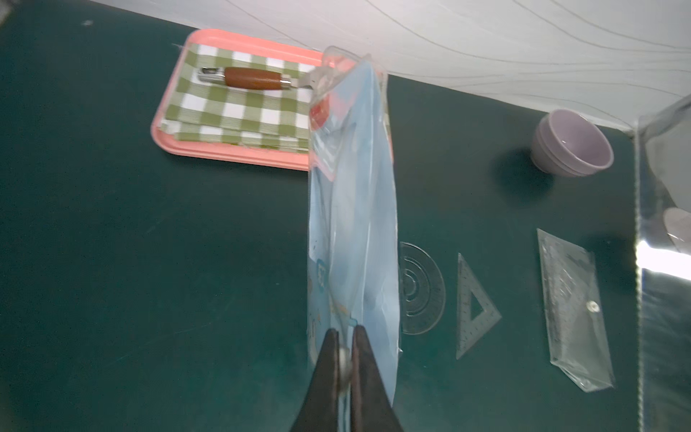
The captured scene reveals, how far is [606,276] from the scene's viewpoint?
1.187 ft

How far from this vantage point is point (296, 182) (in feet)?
1.030

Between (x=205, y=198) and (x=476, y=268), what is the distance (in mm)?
349

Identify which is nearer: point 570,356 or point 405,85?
point 570,356

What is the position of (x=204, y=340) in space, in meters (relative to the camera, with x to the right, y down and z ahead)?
(-0.128, 0.115, 0.225)

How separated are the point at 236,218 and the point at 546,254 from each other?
1.419ft

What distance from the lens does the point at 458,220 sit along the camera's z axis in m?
0.347

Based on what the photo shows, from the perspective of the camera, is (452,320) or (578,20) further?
(578,20)

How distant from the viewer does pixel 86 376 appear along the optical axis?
198mm

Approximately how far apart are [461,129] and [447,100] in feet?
0.210

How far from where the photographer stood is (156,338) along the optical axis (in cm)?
21.8

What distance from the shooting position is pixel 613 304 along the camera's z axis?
344 millimetres

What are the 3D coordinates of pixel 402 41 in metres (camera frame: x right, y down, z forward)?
(0.104, -0.264, 0.409)

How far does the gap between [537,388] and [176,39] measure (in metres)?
0.648

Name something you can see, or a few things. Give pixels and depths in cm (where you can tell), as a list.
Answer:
- blue pouch (355, 224)
- separate clear pouch (572, 310)
- pink tray (224, 157): 29.7 cm

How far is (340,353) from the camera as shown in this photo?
85 millimetres

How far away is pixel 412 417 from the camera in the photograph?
236 mm

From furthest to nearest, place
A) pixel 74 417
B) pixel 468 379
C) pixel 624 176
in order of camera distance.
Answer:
pixel 624 176, pixel 468 379, pixel 74 417
